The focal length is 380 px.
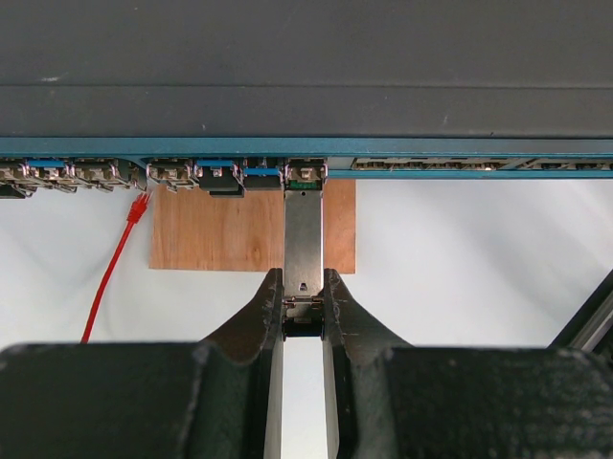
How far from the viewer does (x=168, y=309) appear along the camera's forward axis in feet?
1.30

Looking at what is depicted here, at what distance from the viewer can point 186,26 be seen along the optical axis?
0.11 metres

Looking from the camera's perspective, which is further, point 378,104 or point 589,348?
point 589,348

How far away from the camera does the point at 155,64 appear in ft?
0.37

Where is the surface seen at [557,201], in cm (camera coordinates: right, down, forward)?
(29.8, -3.8, 44.6)

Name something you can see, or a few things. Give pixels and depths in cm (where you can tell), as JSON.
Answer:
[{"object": "silver metal plug", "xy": [304, 234], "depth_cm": 13.1}, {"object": "red cable", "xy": [115, 258]}]

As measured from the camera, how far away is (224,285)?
0.40 m

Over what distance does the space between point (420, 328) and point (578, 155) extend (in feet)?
1.08

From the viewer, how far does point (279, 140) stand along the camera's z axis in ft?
0.36

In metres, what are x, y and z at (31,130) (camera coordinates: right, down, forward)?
(-0.082, -0.030, 0.109)

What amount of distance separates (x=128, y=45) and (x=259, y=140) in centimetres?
4.9

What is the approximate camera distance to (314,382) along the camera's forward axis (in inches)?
15.77

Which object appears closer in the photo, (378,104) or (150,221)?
(378,104)

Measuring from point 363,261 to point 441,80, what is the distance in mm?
317

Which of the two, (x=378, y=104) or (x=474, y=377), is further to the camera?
(x=378, y=104)

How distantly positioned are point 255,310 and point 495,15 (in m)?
0.12

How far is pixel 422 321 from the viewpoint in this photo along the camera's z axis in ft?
1.37

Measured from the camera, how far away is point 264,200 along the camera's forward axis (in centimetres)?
40.7
